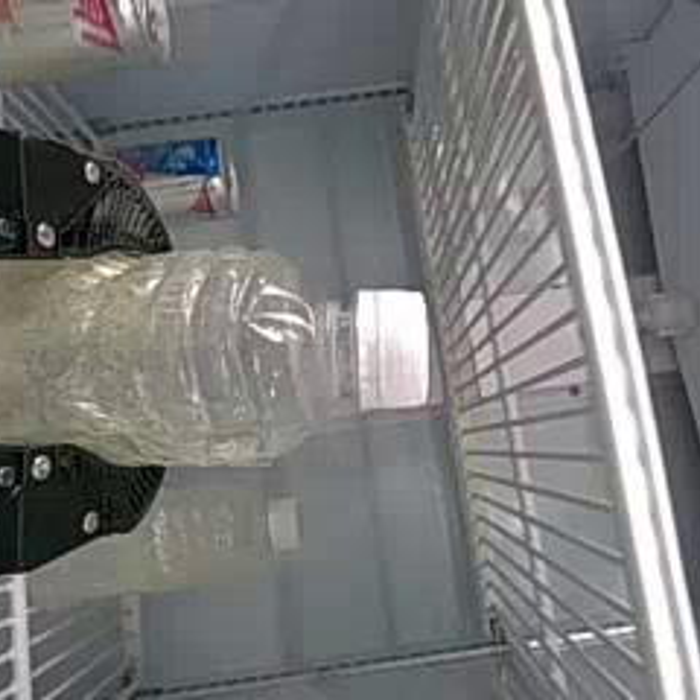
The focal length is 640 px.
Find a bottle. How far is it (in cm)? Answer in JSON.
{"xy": [170, 357], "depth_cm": 13.7}
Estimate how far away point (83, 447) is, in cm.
14.4
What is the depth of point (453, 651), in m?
0.467
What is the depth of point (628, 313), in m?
0.197
